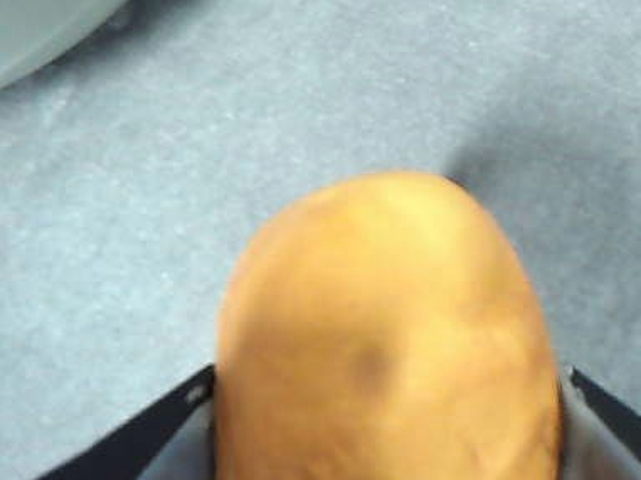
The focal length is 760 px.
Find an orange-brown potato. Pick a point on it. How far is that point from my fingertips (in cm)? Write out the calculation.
Where the fingertips would meet: at (387, 385), depth ~ 13.4 cm
Orange-brown potato: at (387, 396), depth ~ 10.0 cm
Forward = object depth - fingertip depth = 10.0 - 13.4 = -3.4 cm
Right of the fingertips ~ 0.0 cm
Down from the fingertips ~ -0.5 cm
Straight-line distance = sqrt(forward**2 + right**2 + down**2) = sqrt((-3.4)**2 + 0.0**2 + (-0.5)**2) = 3.4 cm
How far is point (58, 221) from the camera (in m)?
0.227
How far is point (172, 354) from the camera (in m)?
0.221
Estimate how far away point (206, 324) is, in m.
0.219
